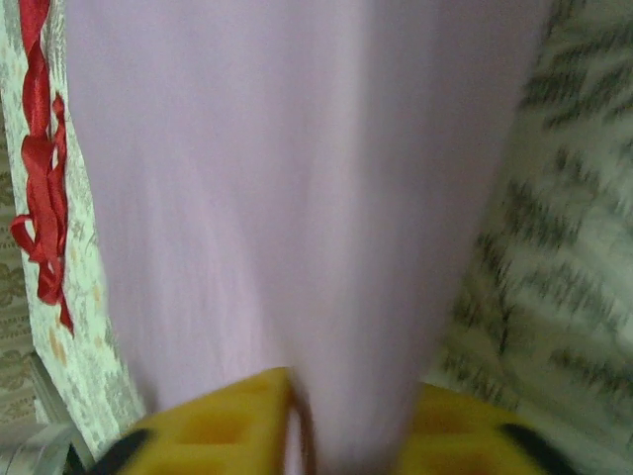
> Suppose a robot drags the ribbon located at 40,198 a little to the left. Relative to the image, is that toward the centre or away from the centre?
away from the centre
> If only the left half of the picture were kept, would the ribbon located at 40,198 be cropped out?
no
